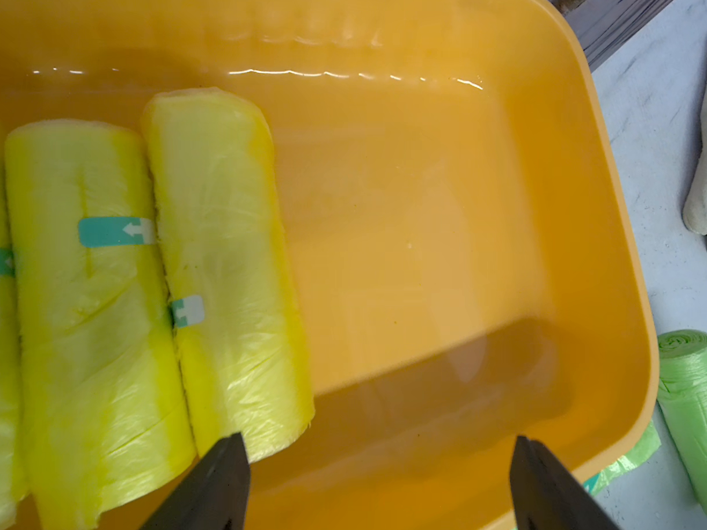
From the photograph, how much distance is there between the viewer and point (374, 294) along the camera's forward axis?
228 mm

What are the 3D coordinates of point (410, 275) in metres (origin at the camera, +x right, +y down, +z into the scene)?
(0.036, 0.006, 0.237)

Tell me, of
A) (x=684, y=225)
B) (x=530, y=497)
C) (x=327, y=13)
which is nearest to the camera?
(x=530, y=497)

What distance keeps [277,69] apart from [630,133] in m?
0.313

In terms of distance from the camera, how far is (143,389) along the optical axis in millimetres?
148

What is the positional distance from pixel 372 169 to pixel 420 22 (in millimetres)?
82

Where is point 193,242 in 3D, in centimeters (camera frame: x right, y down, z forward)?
(-6.0, -0.8, 15.6)

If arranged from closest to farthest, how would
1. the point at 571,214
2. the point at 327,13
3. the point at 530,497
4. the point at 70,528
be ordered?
the point at 530,497 → the point at 70,528 → the point at 327,13 → the point at 571,214

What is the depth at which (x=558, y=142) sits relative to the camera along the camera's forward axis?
0.233 meters

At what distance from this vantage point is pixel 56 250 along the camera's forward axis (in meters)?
0.143

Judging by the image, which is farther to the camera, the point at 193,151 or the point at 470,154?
the point at 470,154

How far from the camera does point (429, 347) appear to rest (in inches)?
9.25

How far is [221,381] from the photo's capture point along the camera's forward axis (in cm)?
15.5

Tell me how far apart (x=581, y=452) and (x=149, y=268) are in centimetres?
21.0

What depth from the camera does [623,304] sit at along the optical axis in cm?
21.0

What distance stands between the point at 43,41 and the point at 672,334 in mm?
427

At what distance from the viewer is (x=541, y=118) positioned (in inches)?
9.48

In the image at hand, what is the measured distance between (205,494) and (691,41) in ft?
1.849

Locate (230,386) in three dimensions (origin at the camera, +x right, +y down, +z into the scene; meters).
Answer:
(-0.045, 0.042, 0.155)

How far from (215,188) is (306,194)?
6.9 cm

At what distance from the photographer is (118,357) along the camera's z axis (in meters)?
0.145

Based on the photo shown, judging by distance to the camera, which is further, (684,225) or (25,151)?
(684,225)

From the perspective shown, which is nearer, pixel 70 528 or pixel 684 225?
pixel 70 528
